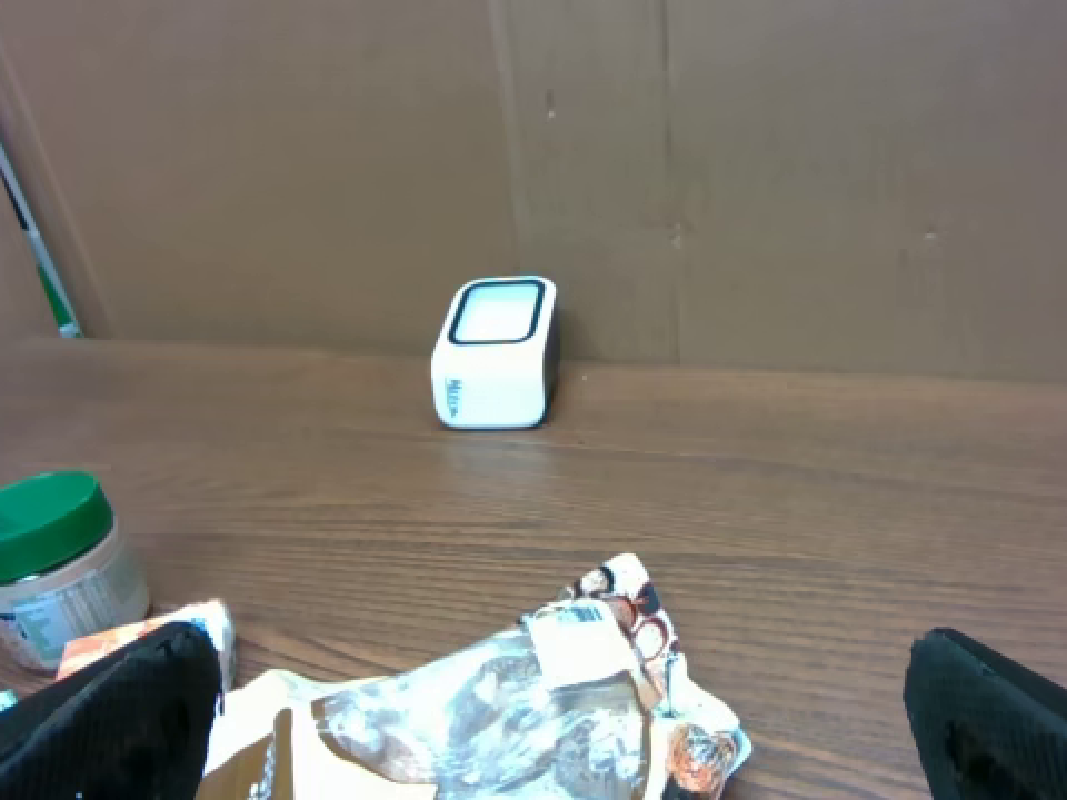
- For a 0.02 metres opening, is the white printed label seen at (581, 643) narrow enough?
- Nope.
